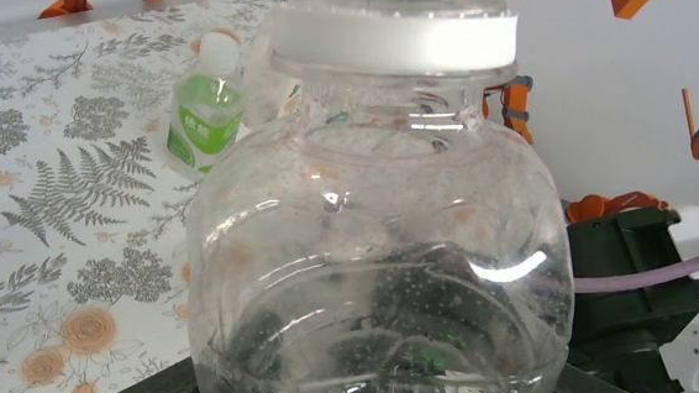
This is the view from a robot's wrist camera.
The scene depth at the white cap near column 219, row 52 is 0.41 metres.
The segment joining the green label near column 177, row 145 and the white cap near column 219, row 52 has a length of 0.12 metres.
Measured across, the bottle near column 208, row 108 comes to 0.06 metres.
